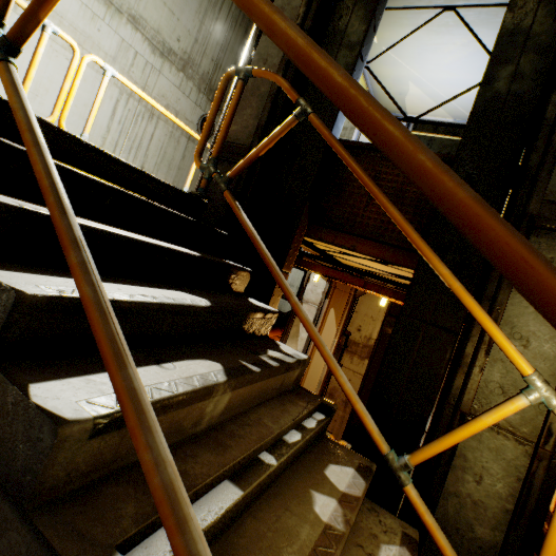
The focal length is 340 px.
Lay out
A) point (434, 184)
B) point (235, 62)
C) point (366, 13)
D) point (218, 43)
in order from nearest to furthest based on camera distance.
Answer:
point (434, 184) → point (366, 13) → point (218, 43) → point (235, 62)

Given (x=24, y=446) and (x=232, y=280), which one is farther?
(x=232, y=280)

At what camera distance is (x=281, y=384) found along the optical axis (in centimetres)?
236

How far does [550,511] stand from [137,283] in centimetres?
878

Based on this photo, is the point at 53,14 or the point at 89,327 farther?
the point at 53,14

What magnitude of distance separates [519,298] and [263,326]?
1.90 metres

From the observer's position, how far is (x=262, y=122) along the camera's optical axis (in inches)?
137

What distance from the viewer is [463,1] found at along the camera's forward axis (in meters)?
3.76

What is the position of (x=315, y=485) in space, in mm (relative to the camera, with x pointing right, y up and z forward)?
(211, -1147, 1942)

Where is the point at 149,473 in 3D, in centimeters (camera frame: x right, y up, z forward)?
(-35, -53, 95)

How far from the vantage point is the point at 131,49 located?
27.2 ft

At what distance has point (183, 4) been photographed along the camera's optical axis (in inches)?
356

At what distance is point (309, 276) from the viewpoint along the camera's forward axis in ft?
24.3

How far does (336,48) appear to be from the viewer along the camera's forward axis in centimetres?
361

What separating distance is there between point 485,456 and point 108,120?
9881 mm

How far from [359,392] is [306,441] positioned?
7.47 metres

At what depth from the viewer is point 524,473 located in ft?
7.60

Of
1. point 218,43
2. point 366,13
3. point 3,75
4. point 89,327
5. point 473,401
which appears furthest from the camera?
point 218,43

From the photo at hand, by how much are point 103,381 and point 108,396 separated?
0.34ft

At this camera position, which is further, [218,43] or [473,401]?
[218,43]

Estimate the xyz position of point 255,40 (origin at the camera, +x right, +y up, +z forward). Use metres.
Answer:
(-0.25, 2.67, 3.64)

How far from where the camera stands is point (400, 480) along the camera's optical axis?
87.3 inches

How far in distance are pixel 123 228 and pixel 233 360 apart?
1125 mm
